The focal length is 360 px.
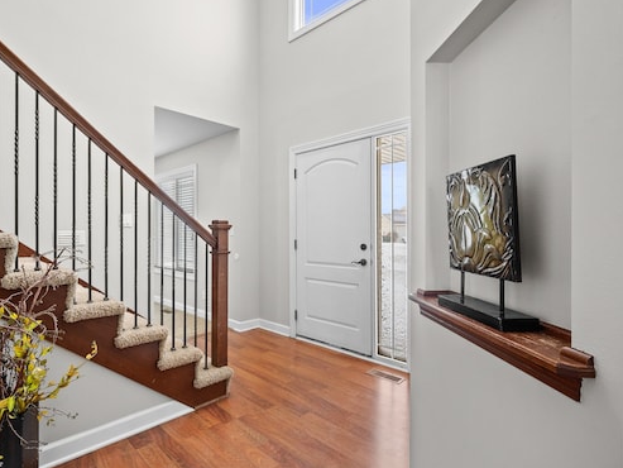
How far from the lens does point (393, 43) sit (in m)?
3.16

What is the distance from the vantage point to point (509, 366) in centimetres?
112

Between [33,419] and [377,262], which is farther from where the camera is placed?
[377,262]

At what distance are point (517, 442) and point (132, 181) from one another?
3.19 m

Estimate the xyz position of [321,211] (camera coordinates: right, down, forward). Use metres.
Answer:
(0.09, -0.23, 3.76)

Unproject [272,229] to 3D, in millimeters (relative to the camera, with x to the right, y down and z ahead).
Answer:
(-482, -57, 4252)

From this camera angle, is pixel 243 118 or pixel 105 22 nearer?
pixel 105 22

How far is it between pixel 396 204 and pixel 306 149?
3.94 feet

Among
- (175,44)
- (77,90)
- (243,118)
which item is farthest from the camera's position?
(243,118)

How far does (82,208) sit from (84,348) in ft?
4.86

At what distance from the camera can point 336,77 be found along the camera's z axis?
143 inches

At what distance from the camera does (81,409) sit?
1.88 metres

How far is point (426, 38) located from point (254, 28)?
3.42 meters

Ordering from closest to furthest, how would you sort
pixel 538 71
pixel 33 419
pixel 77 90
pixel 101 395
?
pixel 538 71 → pixel 33 419 → pixel 101 395 → pixel 77 90

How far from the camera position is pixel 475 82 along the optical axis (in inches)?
57.7

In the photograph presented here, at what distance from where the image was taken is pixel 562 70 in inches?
43.2

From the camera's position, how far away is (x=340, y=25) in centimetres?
358

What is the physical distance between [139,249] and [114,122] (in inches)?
51.0

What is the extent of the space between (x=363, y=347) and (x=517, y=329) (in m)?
2.43

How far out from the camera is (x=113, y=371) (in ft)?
6.48

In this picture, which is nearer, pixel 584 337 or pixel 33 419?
pixel 584 337

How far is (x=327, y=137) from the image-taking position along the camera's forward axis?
3.69 metres

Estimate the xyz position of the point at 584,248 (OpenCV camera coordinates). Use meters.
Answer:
(0.59, 0.03, 0.85)
